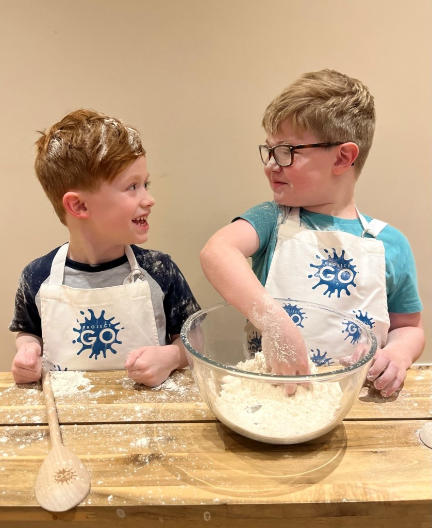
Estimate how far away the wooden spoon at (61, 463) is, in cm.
56.9
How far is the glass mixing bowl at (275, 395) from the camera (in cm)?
63.1
